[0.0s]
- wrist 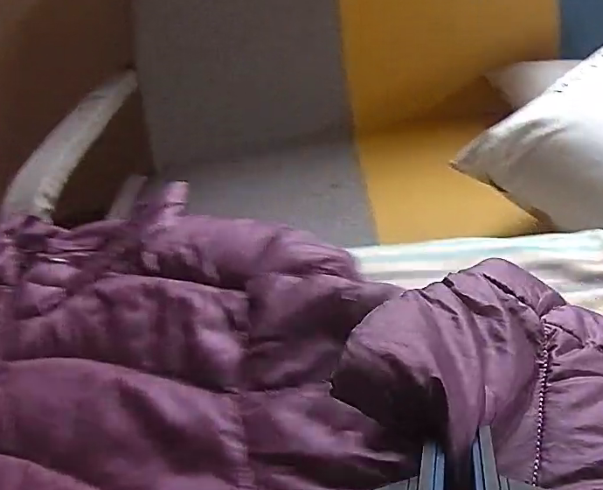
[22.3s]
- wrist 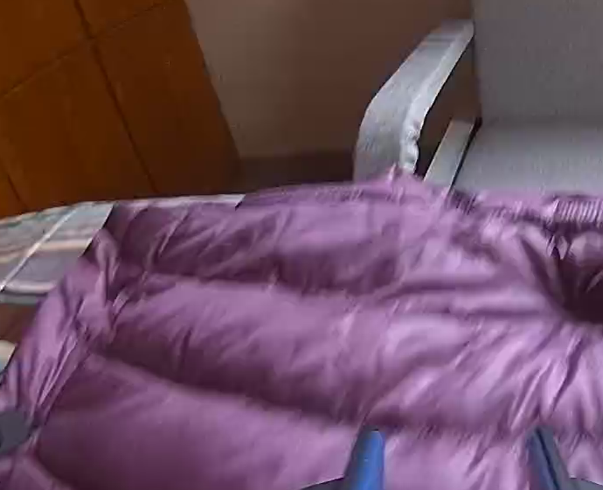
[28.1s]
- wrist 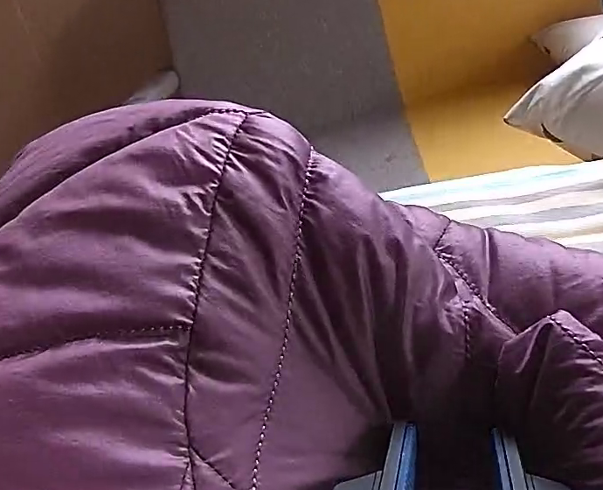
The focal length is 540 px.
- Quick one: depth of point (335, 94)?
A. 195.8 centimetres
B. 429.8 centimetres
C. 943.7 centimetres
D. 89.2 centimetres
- D
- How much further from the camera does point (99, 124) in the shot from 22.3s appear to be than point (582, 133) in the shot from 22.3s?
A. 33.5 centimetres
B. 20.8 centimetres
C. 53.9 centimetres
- C
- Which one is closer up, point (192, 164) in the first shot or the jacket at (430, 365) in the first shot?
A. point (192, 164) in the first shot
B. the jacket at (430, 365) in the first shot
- B
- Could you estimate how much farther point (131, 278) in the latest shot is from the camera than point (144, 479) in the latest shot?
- 2.2 centimetres
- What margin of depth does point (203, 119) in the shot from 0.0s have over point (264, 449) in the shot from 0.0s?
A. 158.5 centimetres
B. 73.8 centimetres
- B
